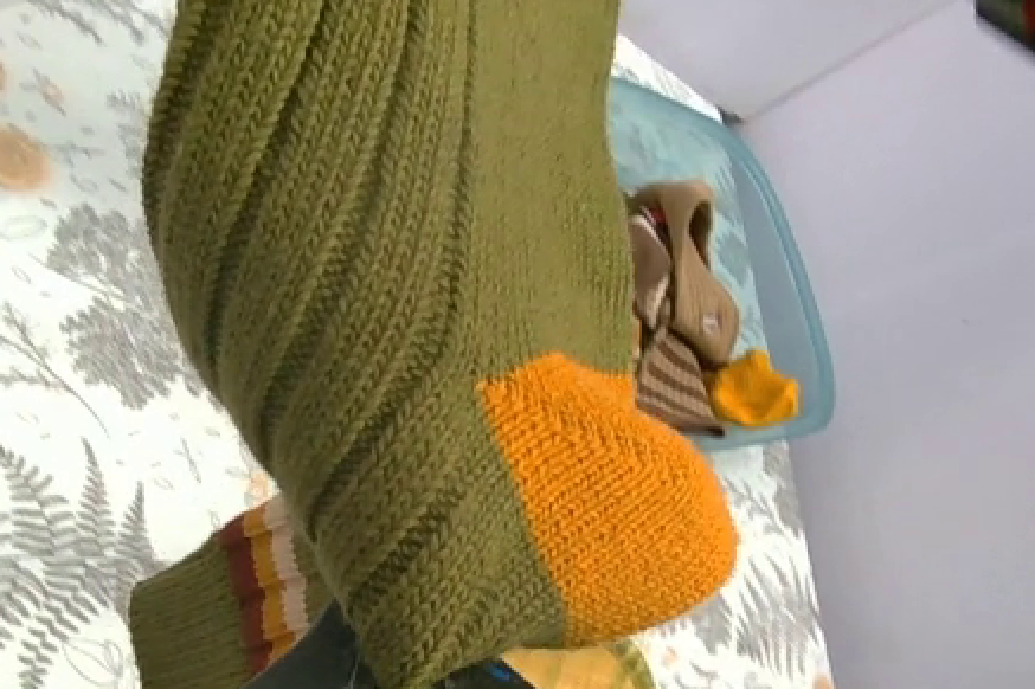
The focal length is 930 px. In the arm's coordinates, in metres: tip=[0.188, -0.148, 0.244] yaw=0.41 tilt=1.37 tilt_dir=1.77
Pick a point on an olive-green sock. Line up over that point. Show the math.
Olive-green sock: pixel (382, 261)
Where the gripper would land: (401, 594)
Gap right in the picture ≈ -0.049 m
Gap up in the picture ≈ 0.015 m
Picture right, in the arm's axes = (cos(yaw), sin(yaw)) = (cos(0.41), sin(0.41)) = (0.917, 0.399)
Picture up, in the arm's axes = (-sin(yaw), cos(yaw)) = (-0.399, 0.917)
Move = gap right × picture right + gap up × picture up = -0.049 × (0.917, 0.399) + 0.015 × (-0.399, 0.917) = (-0.051, -0.006) m
Target = tip + move = (0.188, -0.148) + (-0.051, -0.006) = (0.137, -0.154) m
Distance to move = √((-0.051)² + (-0.006)²) = 0.051 m
Lined up before the move (within 0.02 m)? 0.051 ≥ 0.02, so no
